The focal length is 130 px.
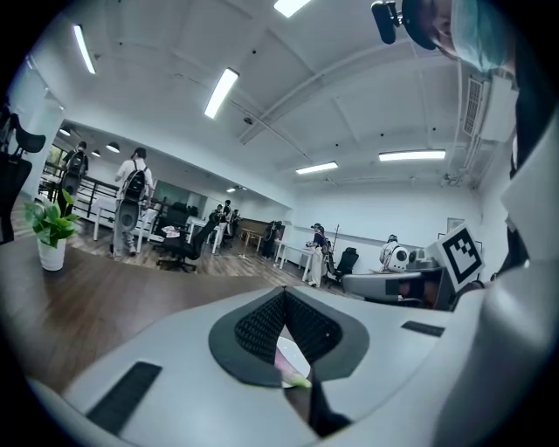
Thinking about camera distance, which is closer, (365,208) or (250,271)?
(250,271)

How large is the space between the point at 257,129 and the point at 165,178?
13.667 feet

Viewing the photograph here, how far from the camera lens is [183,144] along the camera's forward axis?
8.576 feet

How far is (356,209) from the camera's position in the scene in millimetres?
3448

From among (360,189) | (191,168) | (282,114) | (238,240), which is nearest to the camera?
(282,114)

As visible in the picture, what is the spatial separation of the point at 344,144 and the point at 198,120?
382.2cm

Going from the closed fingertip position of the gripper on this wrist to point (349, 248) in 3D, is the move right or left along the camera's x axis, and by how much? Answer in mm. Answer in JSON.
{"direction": "right", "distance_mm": 1845}

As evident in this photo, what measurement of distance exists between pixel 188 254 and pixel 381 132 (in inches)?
159.25

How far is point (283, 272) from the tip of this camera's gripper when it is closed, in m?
3.550

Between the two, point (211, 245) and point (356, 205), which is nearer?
point (356, 205)

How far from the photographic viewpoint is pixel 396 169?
2.538 m

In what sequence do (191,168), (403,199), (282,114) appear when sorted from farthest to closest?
(191,168), (403,199), (282,114)

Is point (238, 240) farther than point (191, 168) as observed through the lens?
Yes

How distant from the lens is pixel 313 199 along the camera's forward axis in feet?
14.912

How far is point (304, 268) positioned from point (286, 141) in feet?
12.419

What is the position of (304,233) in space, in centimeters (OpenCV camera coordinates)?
(79.6, 39.6, 449.1)

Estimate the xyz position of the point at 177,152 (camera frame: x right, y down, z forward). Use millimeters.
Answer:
(-2553, -1726, 2555)

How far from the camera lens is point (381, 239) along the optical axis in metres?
2.853

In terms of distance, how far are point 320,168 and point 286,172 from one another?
187.1 cm

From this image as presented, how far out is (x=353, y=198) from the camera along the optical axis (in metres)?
3.583

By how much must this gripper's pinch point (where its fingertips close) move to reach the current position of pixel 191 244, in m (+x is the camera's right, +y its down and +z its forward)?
(-1.491, 0.327, 1.829)

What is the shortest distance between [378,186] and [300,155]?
2.376 metres

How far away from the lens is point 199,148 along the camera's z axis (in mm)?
2892

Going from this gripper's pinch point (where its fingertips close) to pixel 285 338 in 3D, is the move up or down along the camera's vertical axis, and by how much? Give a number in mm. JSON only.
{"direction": "down", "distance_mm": 269}

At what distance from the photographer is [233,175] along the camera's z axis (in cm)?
357.9

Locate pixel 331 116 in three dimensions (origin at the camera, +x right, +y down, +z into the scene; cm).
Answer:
(99.2, -209.0, 211.6)

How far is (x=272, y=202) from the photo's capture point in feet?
18.879
